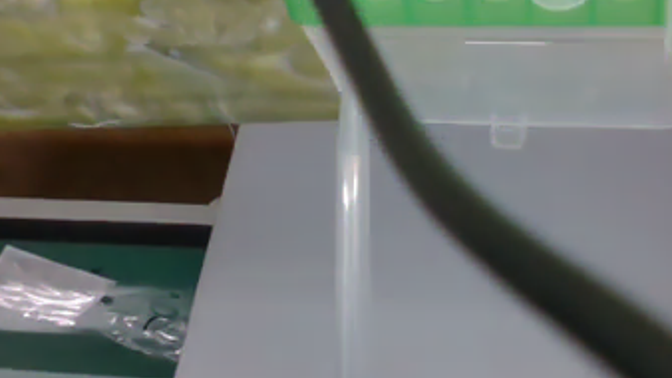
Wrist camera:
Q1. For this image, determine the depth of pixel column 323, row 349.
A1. 636 millimetres

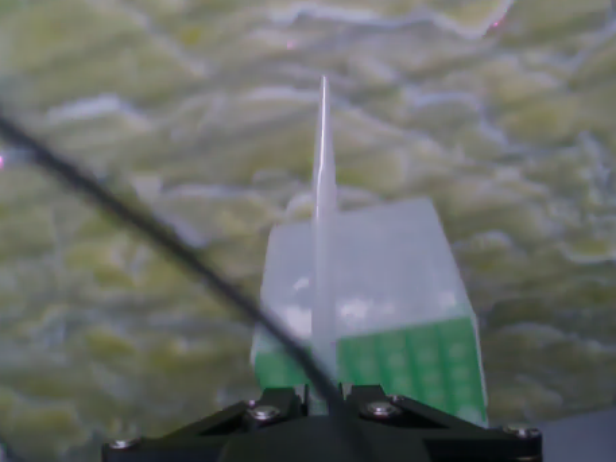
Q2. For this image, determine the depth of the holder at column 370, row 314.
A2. 344 millimetres

